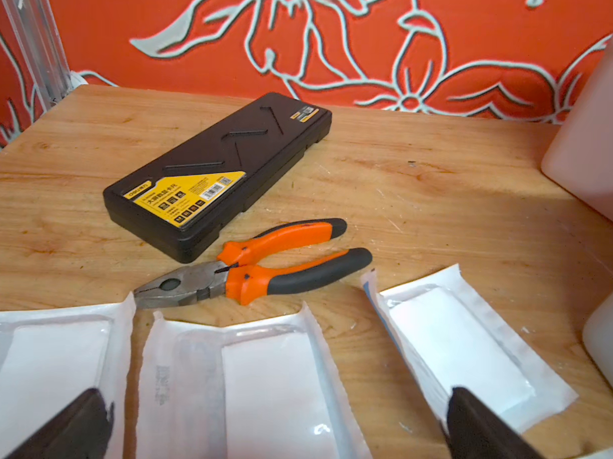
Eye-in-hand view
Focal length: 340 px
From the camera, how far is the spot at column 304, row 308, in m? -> ~0.215 m
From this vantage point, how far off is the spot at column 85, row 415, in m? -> ~0.082 m
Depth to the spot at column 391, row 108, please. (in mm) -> ~503 mm
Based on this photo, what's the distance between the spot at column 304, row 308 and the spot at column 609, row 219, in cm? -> ~31.4 cm
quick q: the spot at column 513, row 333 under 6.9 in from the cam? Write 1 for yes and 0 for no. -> 0
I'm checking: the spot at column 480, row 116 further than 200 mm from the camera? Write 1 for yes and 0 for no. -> 1
